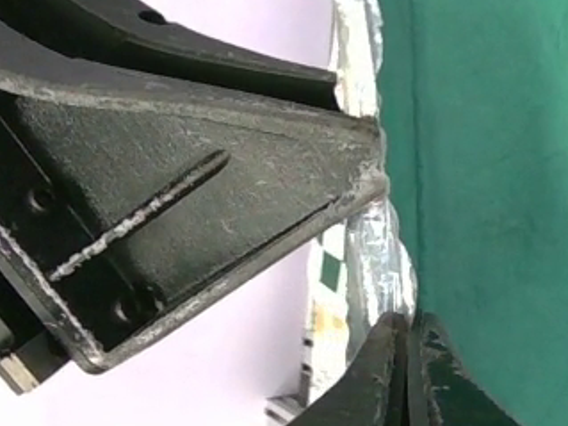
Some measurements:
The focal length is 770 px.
Which object has the greater depth, point [460, 114] or point [123, 334]?
(A) point [123, 334] (B) point [460, 114]
(A)
In this image, is point [481, 207] over 3.6 inches away from the camera?
(A) Yes (B) No
(A)
Looking at this photo, what's the depth of point [292, 271]?
(A) 69.1 inches (B) 36.5 inches
(B)
I'm checking: point [529, 22] further than 8.2 inches from the camera?
(A) Yes (B) No
(B)
camera to point [0, 255] distance pls
(A) 6.8 inches (B) 0.7 inches (C) 3.3 inches (D) 1.6 inches
(A)
Distance of point [198, 296] from the lens?
(A) 6.4 inches (B) 13.1 inches
(A)
Let me check the distance from point [198, 296] to point [529, 22].
(A) 12.7 inches (B) 1.8 inches (C) 3.4 inches (D) 6.6 inches
(C)
Estimate the real-world distance between point [481, 207] and point [123, 334].
(A) 3.2 inches (B) 6.3 inches
(A)
